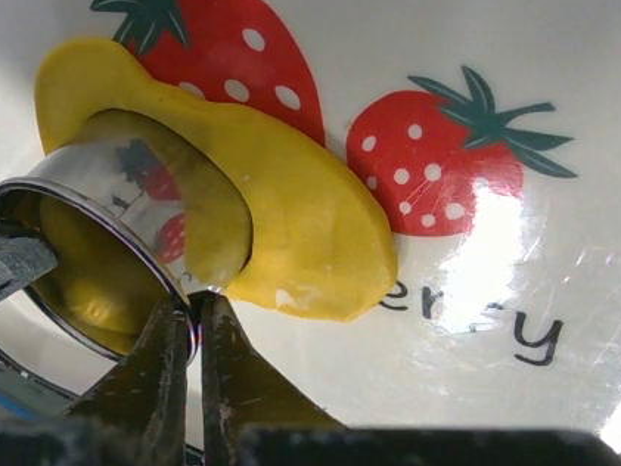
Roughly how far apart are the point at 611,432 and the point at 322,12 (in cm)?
11.1

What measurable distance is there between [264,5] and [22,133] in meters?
0.10

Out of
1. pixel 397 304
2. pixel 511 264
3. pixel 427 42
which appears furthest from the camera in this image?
pixel 397 304

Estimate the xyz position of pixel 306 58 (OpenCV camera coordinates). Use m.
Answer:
(-0.001, -0.032, 0.120)

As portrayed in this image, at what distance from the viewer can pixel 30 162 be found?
0.18m

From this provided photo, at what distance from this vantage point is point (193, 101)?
0.14 m

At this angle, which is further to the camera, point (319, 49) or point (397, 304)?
point (397, 304)

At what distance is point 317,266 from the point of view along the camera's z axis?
0.490ft

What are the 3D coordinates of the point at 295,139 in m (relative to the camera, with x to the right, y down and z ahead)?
(-0.004, -0.019, 0.131)

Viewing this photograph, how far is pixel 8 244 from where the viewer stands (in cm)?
14.4

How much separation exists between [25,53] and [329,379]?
123 mm

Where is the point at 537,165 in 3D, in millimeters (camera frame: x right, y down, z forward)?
(37, -11, 115)

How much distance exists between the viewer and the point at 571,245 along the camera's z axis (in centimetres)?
12.3

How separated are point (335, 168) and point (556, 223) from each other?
41 mm

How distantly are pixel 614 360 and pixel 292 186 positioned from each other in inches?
2.84

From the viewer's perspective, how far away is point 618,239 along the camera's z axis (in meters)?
0.12

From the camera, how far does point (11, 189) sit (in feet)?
0.44

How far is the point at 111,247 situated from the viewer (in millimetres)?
155

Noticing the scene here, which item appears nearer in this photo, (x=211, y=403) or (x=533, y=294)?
(x=211, y=403)

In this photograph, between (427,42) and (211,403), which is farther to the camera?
(427,42)

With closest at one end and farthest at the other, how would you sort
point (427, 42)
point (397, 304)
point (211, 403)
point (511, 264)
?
point (211, 403) < point (427, 42) < point (511, 264) < point (397, 304)

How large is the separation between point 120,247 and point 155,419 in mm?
87

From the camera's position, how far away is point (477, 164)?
120 millimetres
